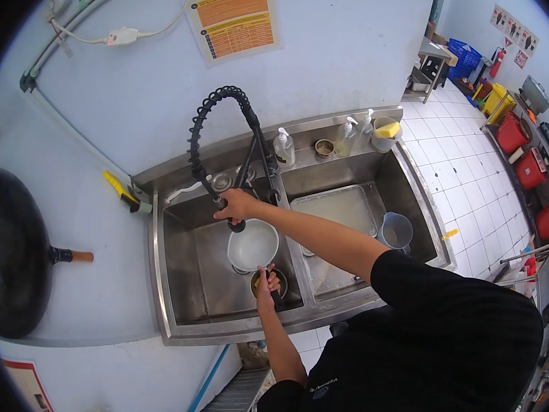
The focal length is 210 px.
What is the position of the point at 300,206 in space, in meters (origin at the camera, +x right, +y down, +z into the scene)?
(0.125, 0.003, 1.021)

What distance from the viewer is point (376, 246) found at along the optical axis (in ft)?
0.939

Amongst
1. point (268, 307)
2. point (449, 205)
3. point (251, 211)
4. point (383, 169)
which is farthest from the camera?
point (449, 205)

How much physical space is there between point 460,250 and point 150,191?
2302 millimetres

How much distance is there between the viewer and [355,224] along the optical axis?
94.6 centimetres

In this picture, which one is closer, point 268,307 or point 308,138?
point 268,307

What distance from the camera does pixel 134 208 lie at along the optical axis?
795 mm

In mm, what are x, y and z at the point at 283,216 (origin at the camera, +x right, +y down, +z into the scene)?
(17, 20, 410)

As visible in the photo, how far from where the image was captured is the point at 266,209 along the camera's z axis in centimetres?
43.6

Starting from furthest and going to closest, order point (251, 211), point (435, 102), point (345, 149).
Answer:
point (435, 102) > point (345, 149) > point (251, 211)

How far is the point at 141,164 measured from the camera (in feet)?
2.426

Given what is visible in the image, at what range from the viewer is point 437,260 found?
1.936ft

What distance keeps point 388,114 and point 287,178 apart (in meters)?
0.512

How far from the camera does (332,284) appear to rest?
0.919 m

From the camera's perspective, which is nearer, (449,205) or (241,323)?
(241,323)

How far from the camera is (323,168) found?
0.898 metres

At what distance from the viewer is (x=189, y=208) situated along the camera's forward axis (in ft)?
3.313

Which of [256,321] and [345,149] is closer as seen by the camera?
[256,321]

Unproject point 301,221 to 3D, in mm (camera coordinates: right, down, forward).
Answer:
(50, 28, 386)

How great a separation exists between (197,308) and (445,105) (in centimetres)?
335.1

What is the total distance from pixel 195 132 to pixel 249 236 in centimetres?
51.5

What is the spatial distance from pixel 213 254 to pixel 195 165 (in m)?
0.908

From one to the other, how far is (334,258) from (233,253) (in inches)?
19.61
